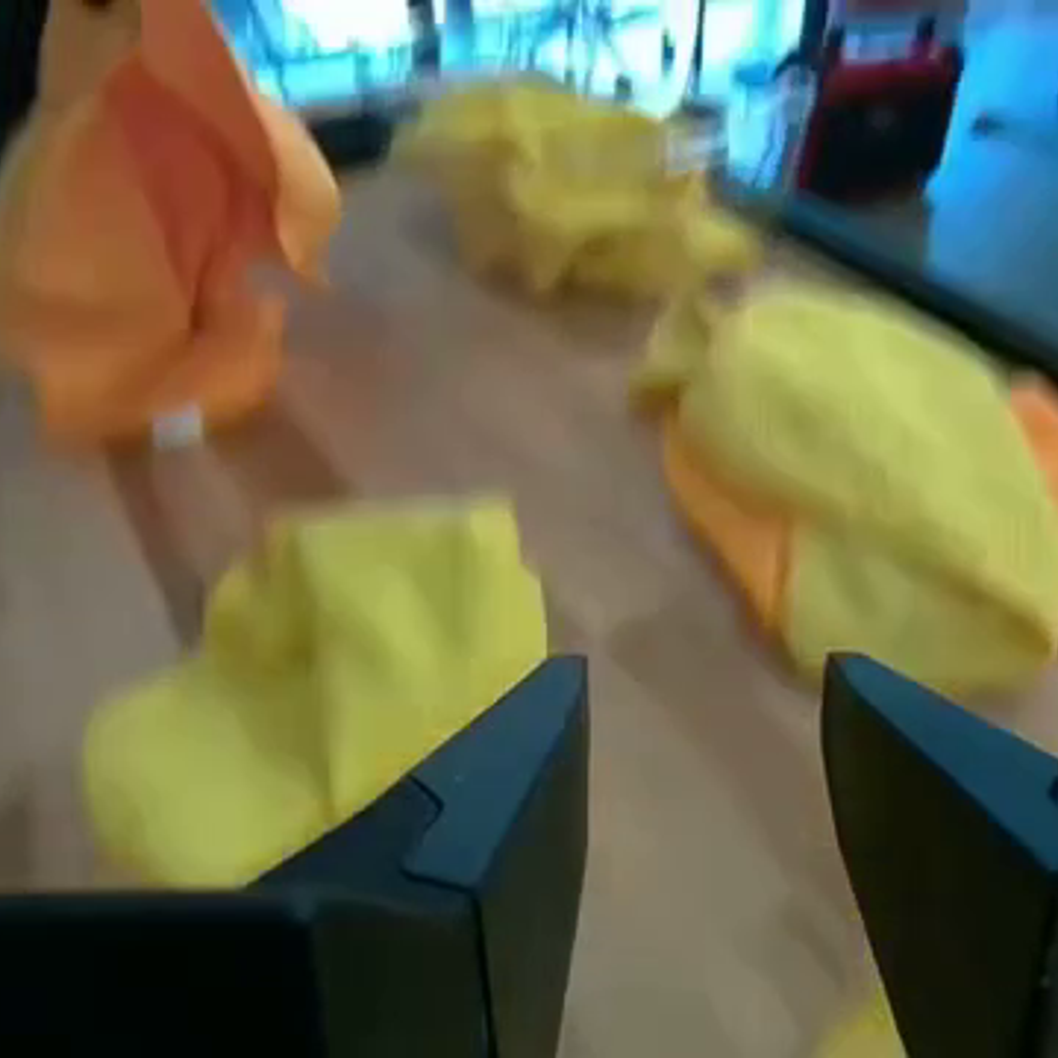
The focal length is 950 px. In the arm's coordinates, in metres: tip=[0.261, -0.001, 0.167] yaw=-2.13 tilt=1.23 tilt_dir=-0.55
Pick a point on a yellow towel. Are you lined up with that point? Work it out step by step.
Yellow towel: at (380, 615)
Where the gripper would land if lowered vertically: below the image
Offset right in the image ≈ -0.087 m
Offset up in the image ≈ 0.128 m
Image right, in the arm's axes = (cos(yaw), sin(yaw)) = (cos(-2.13), sin(-2.13)) = (-0.531, -0.848)
Image up, in the arm's axes = (-sin(yaw), cos(yaw)) = (0.848, -0.531)
Move = offset right * image right + offset up * image up = -0.087 * (-0.531, -0.848) + 0.128 * (0.848, -0.531) = (0.155, 0.006) m
Target = tip + move = (0.261, -0.001) + (0.155, 0.006) = (0.416, 0.005) m
Distance to move = sqrt(0.155^2 + 0.006^2) = 0.155 m
Lined up (within 0.02 m)? 0.155 >= 0.02, so no
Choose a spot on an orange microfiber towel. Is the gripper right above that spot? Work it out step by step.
Orange microfiber towel: at (163, 180)
Where the gripper would land if lowered vertically: below the image
Offset right in the image ≈ -0.213 m
Offset up in the image ≈ 0.336 m
Image right, in the arm's axes = (cos(yaw), sin(yaw)) = (cos(-2.13), sin(-2.13)) = (-0.531, -0.848)
Image up, in the arm's axes = (-sin(yaw), cos(yaw)) = (0.848, -0.531)
Move = offset right * image right + offset up * image up = -0.213 * (-0.531, -0.848) + 0.336 * (0.848, -0.531) = (0.398, 0.002) m
Target = tip + move = (0.261, -0.001) + (0.398, 0.002) = (0.659, 0.001) m
Distance to move = sqrt(0.398^2 + 0.002^2) = 0.398 m
Lined up (within 0.02 m)? 0.398 >= 0.02, so no
